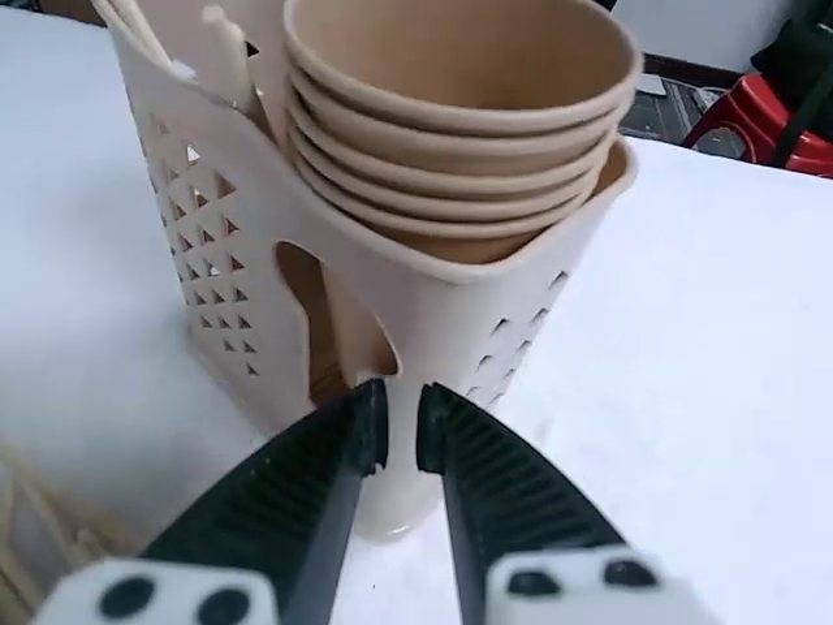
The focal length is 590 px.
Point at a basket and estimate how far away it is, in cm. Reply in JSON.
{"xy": [262, 248], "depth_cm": 16.1}
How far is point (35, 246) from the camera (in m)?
0.300
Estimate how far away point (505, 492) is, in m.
0.099
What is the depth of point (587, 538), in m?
0.086
